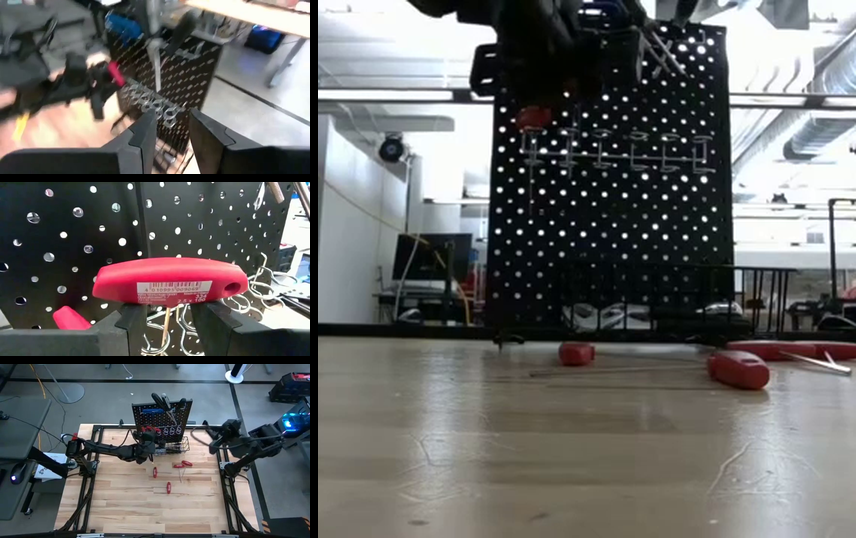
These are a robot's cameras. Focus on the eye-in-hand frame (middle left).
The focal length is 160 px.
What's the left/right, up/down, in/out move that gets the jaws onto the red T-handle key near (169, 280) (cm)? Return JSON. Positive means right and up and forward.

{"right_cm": -0.3, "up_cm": 2.3, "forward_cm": -2.4}

